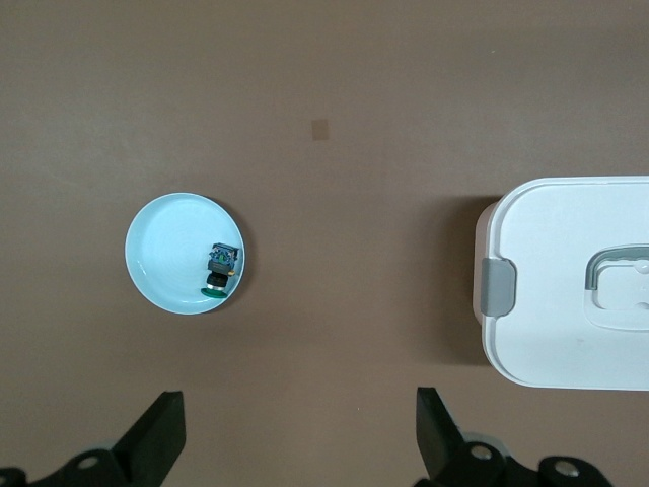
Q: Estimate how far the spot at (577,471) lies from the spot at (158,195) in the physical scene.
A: ~615 millimetres
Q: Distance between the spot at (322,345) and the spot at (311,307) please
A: ~62 millimetres
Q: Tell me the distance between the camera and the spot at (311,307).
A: ~607 millimetres
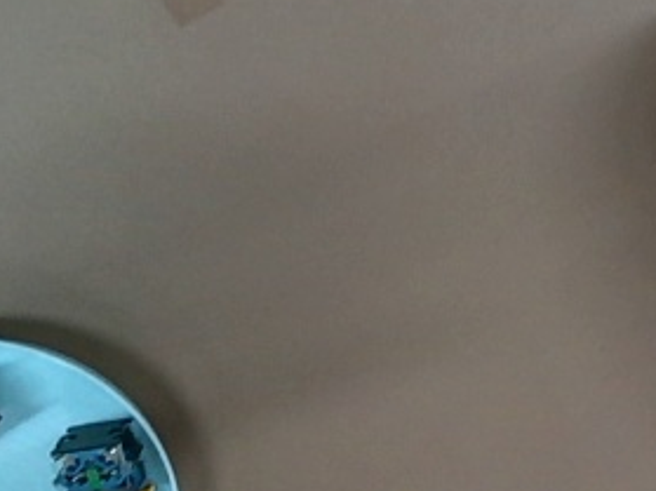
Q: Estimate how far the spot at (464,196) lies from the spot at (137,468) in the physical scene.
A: ~213 millimetres
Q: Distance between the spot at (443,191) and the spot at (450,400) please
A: ~113 millimetres
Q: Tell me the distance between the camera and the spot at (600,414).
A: ~472 millimetres
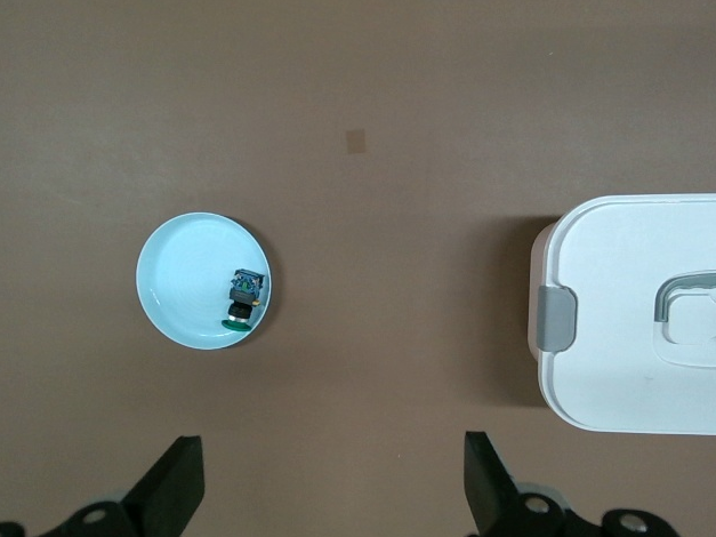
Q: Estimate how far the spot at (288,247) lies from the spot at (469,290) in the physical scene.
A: ~249 millimetres
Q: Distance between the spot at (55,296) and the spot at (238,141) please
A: ~348 millimetres
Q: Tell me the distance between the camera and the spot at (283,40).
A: ~568 millimetres
